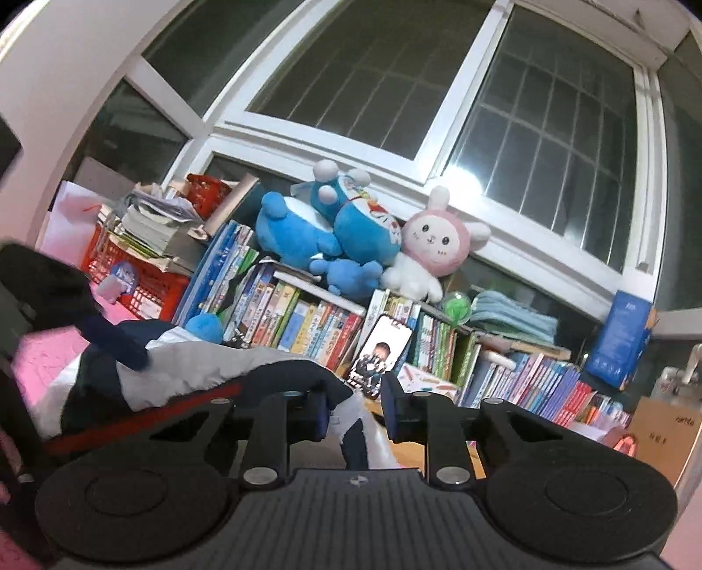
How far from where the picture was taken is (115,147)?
0.61 m

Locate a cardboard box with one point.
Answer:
[663, 434]

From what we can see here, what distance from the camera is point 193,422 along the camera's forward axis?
0.246ft

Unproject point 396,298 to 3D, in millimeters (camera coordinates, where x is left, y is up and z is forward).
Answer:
(-76, 8, 663)

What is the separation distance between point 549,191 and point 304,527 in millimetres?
1075

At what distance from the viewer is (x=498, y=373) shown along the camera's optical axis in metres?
0.58

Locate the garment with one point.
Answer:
[189,373]

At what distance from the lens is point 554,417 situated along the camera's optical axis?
56.5 centimetres

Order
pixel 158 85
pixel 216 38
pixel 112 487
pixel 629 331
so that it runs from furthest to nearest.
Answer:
pixel 216 38
pixel 158 85
pixel 629 331
pixel 112 487

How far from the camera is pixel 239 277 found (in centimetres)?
62.9

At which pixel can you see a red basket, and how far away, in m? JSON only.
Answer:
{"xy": [145, 281], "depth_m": 0.610}

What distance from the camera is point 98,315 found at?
15.0 cm

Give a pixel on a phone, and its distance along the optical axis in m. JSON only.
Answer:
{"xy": [380, 355], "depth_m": 0.625}

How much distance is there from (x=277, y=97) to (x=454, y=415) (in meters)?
1.16

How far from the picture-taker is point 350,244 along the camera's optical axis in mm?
644

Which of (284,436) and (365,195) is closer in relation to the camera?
(284,436)

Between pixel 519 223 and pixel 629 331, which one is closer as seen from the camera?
pixel 629 331

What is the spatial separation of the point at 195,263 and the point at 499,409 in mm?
682

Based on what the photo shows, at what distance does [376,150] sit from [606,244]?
2.528 feet

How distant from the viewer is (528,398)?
1.898 ft

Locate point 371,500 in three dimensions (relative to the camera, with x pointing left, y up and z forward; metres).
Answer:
(-0.002, -0.033, 0.048)
